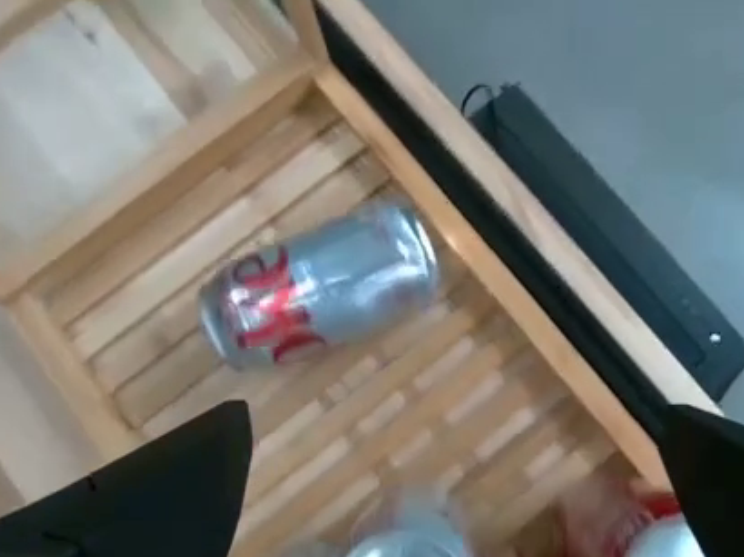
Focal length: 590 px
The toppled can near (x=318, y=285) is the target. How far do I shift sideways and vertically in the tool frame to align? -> left: 62 mm and down: 33 mm
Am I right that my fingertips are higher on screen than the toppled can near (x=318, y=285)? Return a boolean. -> false
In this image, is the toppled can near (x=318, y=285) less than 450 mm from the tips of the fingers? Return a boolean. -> true
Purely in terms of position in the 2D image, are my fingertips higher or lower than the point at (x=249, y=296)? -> lower
